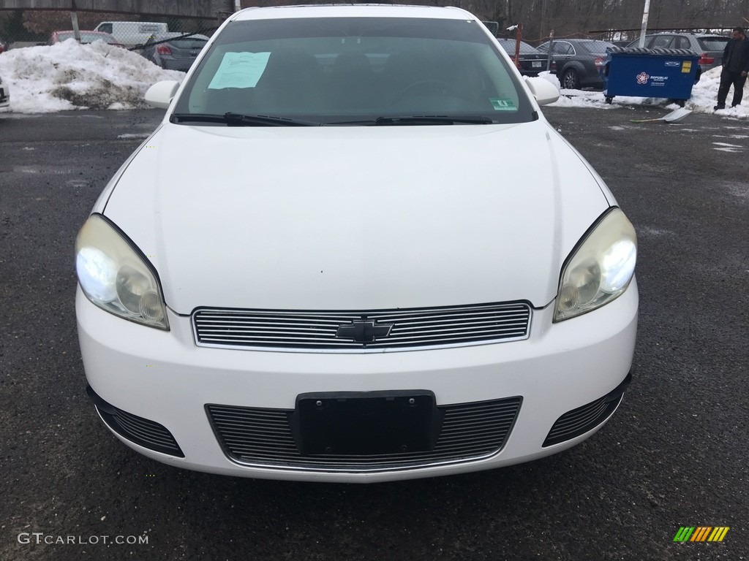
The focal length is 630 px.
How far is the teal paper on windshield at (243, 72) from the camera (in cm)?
281.2
